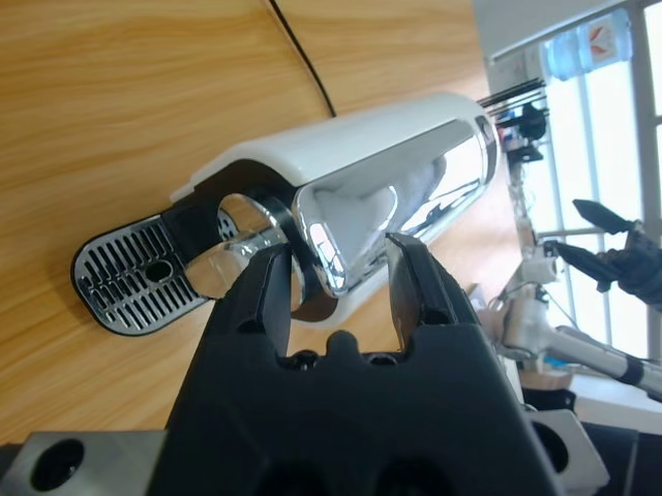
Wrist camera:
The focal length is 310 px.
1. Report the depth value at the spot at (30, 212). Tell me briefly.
Roughly 21.2 centimeters.
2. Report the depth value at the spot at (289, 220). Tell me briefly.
Roughly 13.3 centimeters.
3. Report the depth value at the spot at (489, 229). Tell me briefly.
Roughly 76.8 centimeters.
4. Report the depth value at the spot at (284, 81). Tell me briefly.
Roughly 35.6 centimeters.
